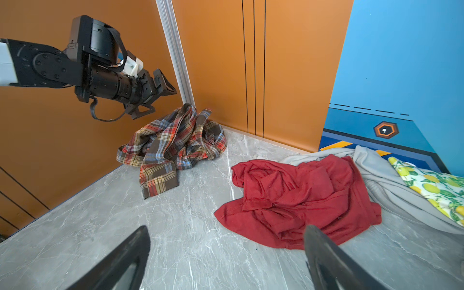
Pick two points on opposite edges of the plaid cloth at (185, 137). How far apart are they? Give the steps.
Actual size ≈ 29.4 cm
Edges: (140, 170), (210, 120)
Size in pixels = √((210 - 140)² + (170 - 120)²) = 86 px
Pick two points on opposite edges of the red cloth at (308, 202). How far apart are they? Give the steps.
Actual size ≈ 32.6 cm
Edges: (218, 209), (368, 198)
Size in pixels = √((368 - 218)² + (209 - 198)²) = 150 px
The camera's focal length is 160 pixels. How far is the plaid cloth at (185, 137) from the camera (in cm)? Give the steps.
Depth = focal length · actual size / size in pixels = 160 · 29.4 / 86 = 54.7 cm
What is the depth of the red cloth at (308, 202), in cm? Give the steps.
Depth = focal length · actual size / size in pixels = 160 · 32.6 / 150 = 34.8 cm
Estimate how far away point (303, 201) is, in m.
0.345
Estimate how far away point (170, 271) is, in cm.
32.3
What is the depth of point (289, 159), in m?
0.470
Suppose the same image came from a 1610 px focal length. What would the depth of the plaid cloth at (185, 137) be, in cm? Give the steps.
Depth = focal length · actual size / size in pixels = 1610 · 29.4 / 86 = 550.4 cm
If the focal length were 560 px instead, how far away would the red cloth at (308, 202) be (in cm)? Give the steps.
Depth = focal length · actual size / size in pixels = 560 · 32.6 / 150 = 121.7 cm
